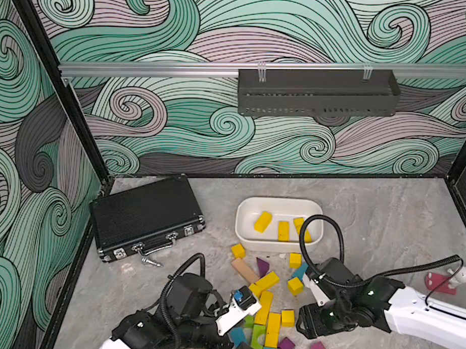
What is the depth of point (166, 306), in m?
0.604
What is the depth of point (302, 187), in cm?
121.2
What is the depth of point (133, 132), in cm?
115.2
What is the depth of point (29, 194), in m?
0.892
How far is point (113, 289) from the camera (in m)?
0.970
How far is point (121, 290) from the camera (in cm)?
96.8
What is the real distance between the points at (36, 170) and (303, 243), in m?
0.697
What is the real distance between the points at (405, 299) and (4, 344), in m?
0.834
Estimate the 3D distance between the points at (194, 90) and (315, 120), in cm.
37.1
